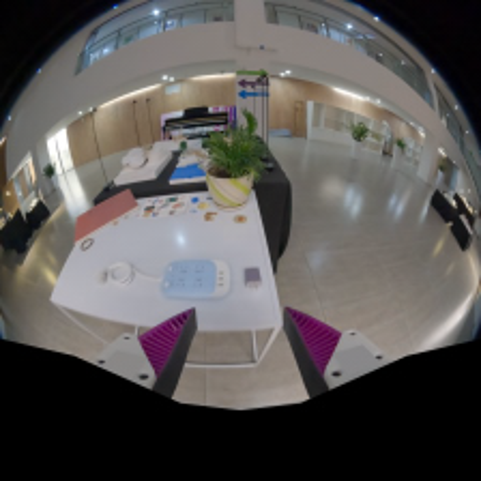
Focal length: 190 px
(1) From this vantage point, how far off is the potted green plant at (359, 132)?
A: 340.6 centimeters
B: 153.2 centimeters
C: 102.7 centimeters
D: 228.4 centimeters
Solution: A
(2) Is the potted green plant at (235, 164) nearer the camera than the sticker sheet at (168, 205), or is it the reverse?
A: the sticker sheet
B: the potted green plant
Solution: B
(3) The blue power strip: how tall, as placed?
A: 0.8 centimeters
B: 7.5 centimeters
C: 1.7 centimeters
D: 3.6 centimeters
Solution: D
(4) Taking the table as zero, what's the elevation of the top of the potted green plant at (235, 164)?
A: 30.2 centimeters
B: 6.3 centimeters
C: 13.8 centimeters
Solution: A
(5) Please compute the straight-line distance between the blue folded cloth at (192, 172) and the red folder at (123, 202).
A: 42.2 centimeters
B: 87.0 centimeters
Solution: A
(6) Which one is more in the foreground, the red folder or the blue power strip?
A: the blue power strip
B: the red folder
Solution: A
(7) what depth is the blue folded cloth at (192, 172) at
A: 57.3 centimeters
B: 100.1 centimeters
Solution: B
